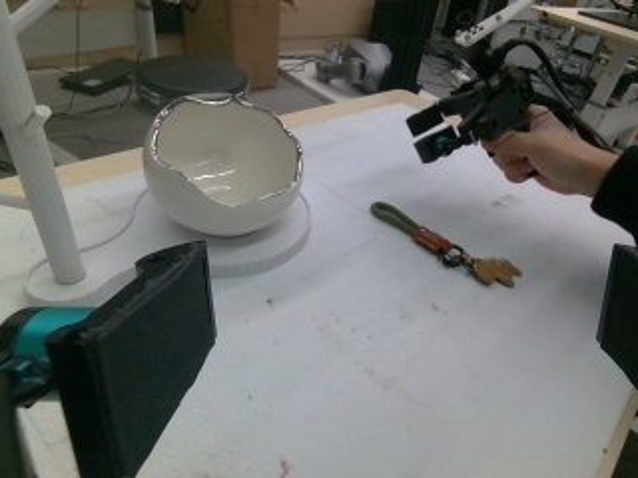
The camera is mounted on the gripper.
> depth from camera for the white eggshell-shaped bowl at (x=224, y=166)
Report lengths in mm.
424 mm
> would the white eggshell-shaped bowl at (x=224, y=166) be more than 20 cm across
No
